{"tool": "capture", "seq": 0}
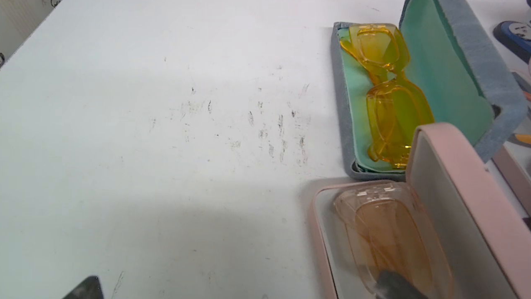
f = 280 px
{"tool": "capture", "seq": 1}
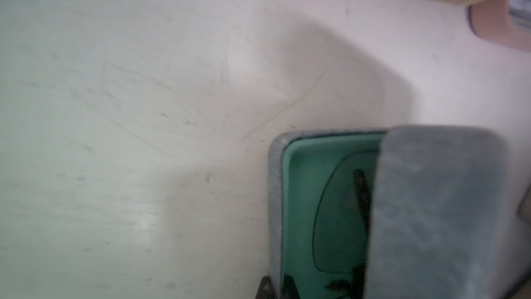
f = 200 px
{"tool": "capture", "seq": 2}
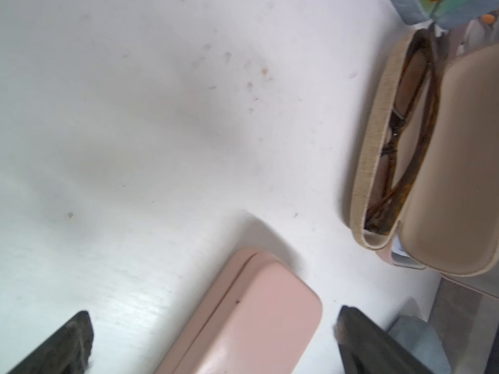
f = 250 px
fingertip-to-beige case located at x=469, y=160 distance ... 20.3 cm
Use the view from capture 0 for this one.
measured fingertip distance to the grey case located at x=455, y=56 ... 17.8 cm
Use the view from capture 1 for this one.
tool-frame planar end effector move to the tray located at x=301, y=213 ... 1.0 cm to the right, 3.3 cm up
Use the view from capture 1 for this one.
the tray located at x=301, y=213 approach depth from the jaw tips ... 0.9 cm
